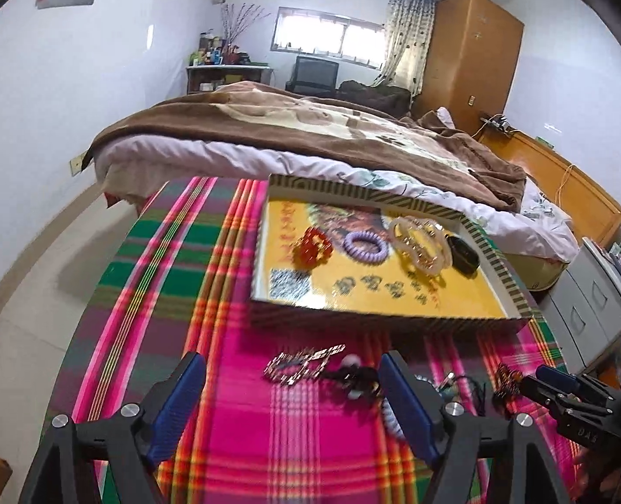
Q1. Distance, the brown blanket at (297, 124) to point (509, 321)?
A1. 0.948 m

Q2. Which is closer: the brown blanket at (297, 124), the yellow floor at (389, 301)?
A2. the yellow floor

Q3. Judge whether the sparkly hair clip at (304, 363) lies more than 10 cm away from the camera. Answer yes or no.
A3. yes

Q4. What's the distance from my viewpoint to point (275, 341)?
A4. 0.203 m

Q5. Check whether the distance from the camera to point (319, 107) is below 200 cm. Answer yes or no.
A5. yes

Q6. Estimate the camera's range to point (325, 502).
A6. 0.111 m

